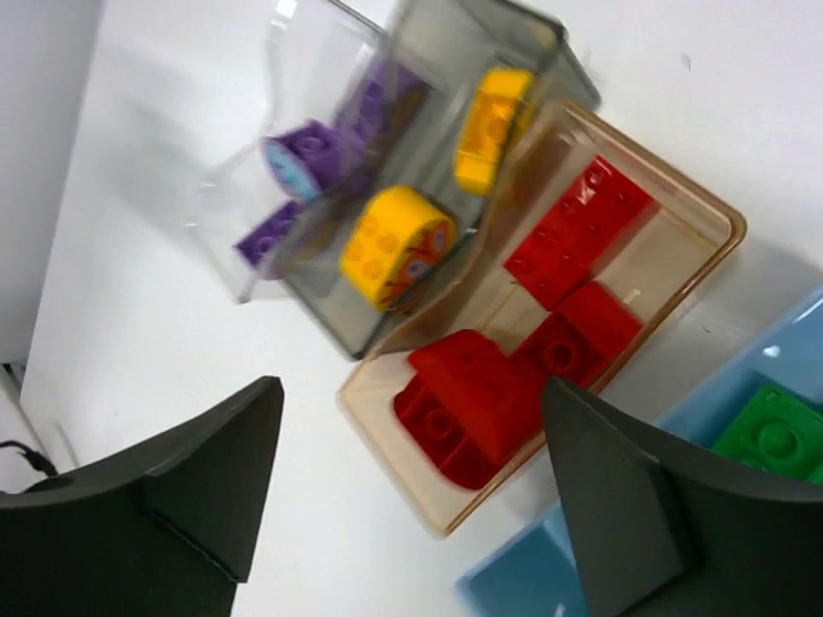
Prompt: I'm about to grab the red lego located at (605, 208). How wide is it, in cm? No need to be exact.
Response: 3 cm.

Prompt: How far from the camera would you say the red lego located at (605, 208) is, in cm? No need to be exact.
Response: 21 cm.

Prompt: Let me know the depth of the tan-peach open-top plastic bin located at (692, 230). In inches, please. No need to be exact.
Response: 8 in.

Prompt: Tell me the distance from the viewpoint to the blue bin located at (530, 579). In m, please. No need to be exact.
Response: 0.21 m.

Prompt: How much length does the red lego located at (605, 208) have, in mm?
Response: 61 mm.

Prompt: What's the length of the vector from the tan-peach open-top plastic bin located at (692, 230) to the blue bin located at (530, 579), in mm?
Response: 162 mm.

